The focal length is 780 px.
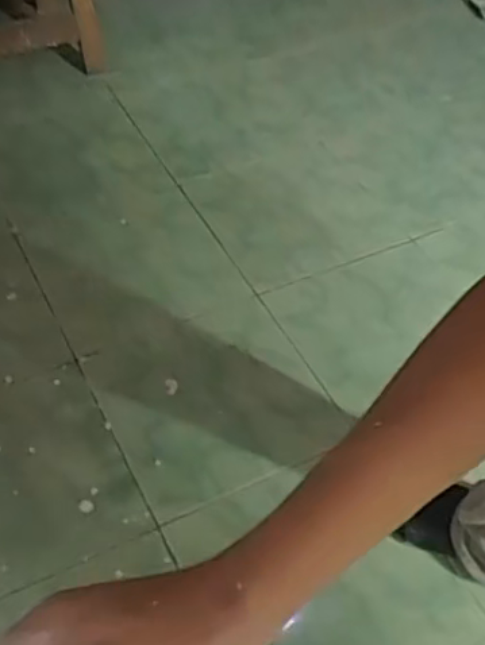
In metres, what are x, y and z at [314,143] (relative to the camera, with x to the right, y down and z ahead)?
(0.137, -0.342, 1.519)

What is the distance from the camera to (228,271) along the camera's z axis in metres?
1.30

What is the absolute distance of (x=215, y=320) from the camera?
1212 millimetres

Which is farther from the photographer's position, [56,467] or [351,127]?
[351,127]

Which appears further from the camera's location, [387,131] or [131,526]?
[387,131]

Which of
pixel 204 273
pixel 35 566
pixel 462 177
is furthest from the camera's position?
pixel 462 177

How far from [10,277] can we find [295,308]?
18.09 inches

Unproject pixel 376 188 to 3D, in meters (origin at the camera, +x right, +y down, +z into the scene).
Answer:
(0.240, -0.240, 1.417)

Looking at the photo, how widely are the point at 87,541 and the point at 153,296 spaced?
44.7 cm

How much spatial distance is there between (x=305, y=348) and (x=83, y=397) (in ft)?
1.12

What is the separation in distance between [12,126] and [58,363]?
2.123 feet

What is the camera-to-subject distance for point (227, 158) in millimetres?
1468

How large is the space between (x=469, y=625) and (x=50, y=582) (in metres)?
0.49

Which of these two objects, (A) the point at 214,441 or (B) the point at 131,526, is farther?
(A) the point at 214,441

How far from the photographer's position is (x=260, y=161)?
1.47 meters

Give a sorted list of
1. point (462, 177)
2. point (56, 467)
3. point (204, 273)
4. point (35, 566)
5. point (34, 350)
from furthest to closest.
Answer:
1. point (462, 177)
2. point (204, 273)
3. point (34, 350)
4. point (56, 467)
5. point (35, 566)

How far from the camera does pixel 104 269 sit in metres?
1.31

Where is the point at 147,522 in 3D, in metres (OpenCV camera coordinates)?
(-0.120, 0.254, 0.975)

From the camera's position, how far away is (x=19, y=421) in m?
1.09

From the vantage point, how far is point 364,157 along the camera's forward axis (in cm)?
149.6

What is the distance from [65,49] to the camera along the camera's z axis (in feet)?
5.45

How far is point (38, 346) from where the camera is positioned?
3.845 ft

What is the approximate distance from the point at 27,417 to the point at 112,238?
0.39 metres
